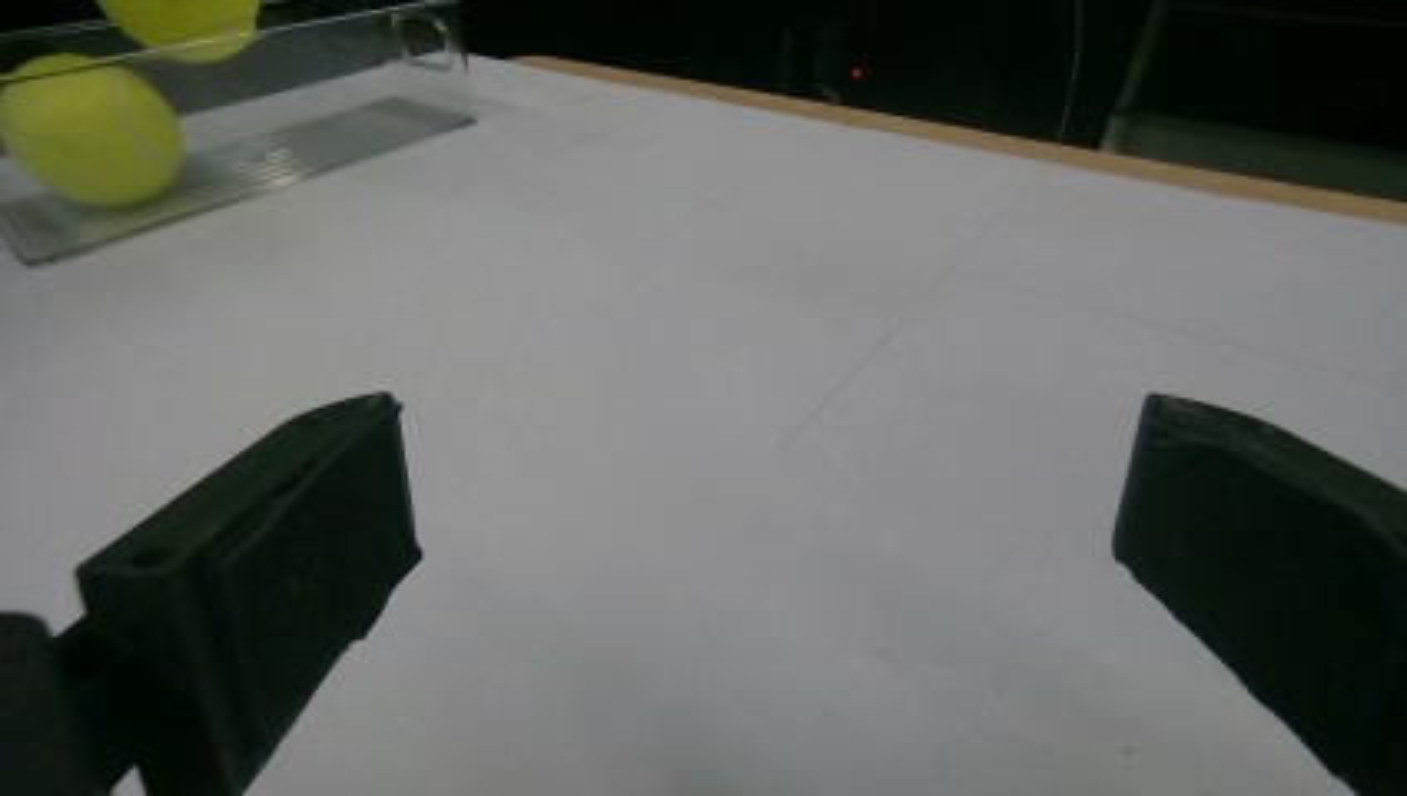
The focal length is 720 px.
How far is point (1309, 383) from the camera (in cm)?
23.3
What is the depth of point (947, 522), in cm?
18.7
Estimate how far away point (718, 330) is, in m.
0.26
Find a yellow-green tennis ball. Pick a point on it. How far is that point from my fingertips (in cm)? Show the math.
Where the fingertips would meet: at (758, 453), depth ≈ 11.2 cm
Yellow-green tennis ball: at (91, 127), depth ≈ 30.2 cm
Forward = object depth − fingertip depth = 30.2 − 11.2 = 19.0 cm
Right of the fingertips ≈ -26.7 cm
Down from the fingertips ≈ -12.4 cm
Straight-line distance = √(forward² + right² + down²) = √(19.0² + (-26.7)² + (-12.4)²) = 35.0 cm
